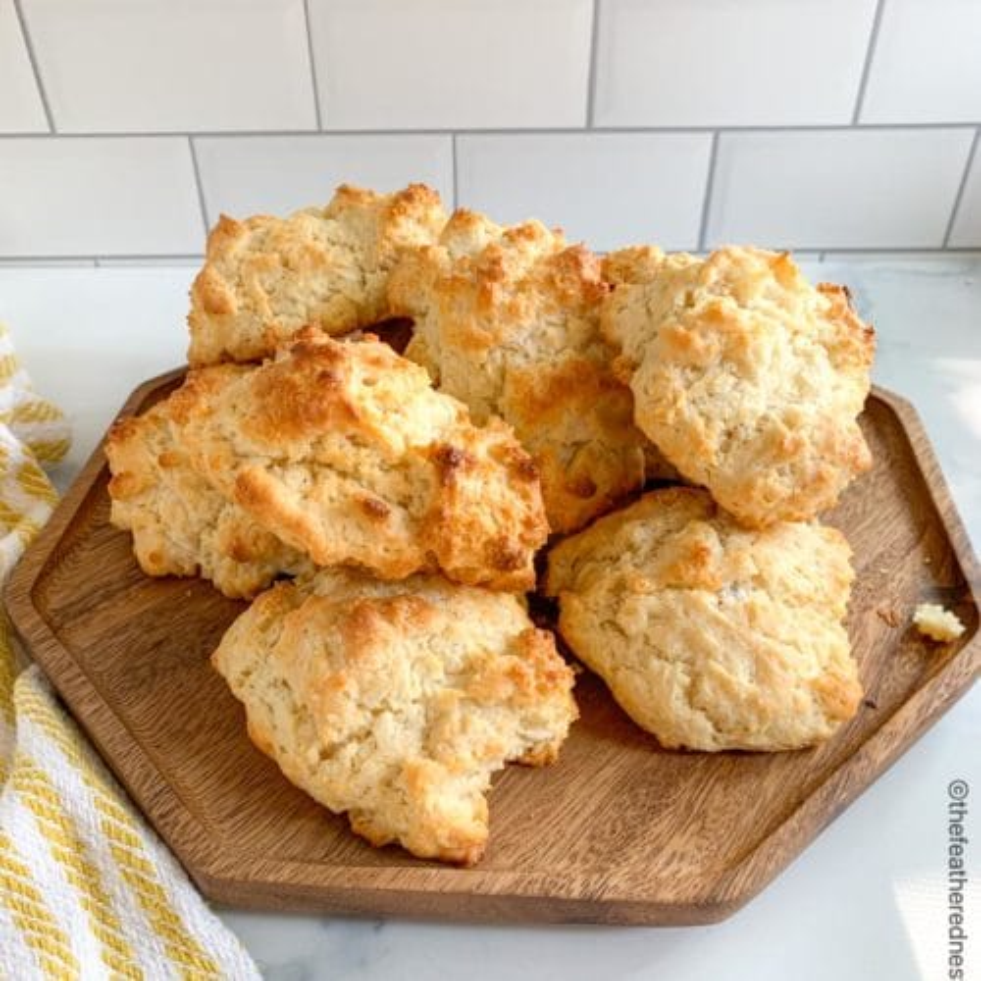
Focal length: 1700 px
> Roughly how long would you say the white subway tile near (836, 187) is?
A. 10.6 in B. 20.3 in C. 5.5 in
C. 5.5 in
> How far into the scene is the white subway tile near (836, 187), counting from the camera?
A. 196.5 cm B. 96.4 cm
B. 96.4 cm
